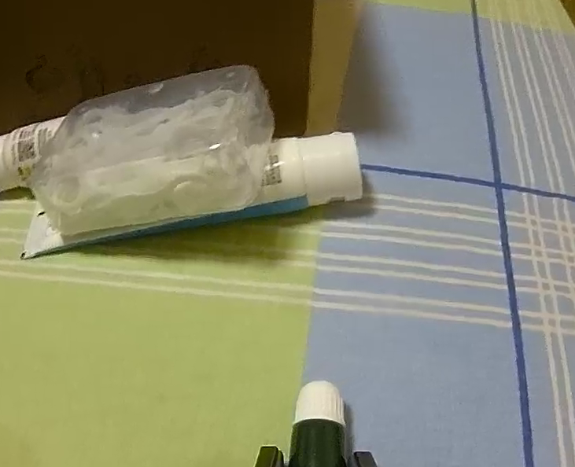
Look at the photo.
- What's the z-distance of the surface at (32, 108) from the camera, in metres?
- About 0.238 m
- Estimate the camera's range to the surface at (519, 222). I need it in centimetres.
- About 23.0 cm
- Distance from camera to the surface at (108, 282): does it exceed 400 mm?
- No
